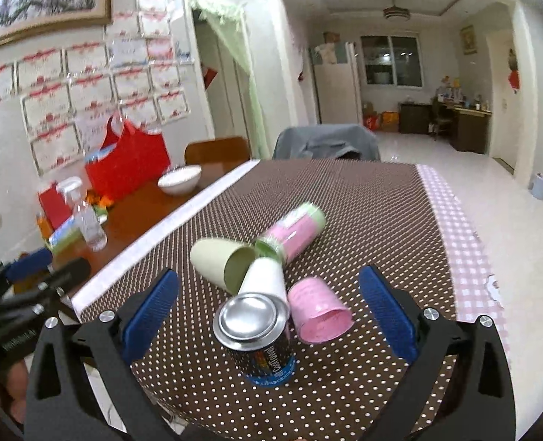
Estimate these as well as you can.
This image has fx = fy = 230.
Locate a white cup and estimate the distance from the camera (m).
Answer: (x=264, y=278), 0.281 m
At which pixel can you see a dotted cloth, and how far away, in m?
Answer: (x=360, y=205), 0.498 m
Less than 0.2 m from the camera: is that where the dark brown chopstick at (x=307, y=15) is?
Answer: No dark brown chopstick in view, so I can't say.
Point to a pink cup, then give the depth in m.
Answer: (x=318, y=315), 0.226 m
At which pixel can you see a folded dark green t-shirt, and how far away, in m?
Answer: I'd need a view that shows the folded dark green t-shirt, and this one doesn't.
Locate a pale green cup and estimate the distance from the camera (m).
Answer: (x=218, y=269), 0.303 m
